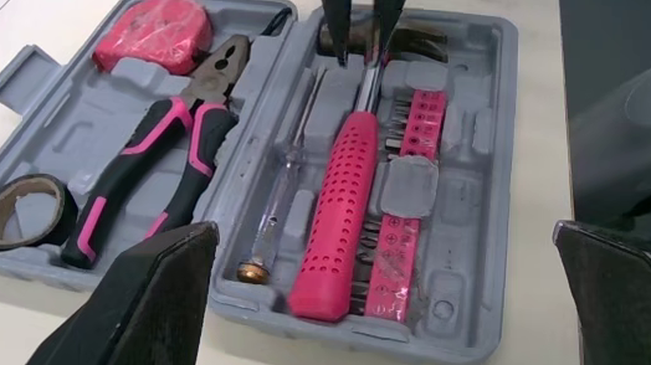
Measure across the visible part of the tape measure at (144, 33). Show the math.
Actual size ≈ 6.2 cm
Opposite edges: (108, 31), (212, 37)
Size in pixels = sqrt((212 - 108)^2 + (37 - 31)^2) = 104 px
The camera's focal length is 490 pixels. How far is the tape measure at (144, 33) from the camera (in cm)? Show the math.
Depth = focal length * actual size / size in pixels = 490 * 6.2 / 104 = 29.2 cm
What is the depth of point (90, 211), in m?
0.216
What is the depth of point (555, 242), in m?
0.103
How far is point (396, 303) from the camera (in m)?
0.185
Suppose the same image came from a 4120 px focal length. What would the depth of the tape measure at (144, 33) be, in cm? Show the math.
Depth = focal length * actual size / size in pixels = 4120 * 6.2 / 104 = 245.6 cm
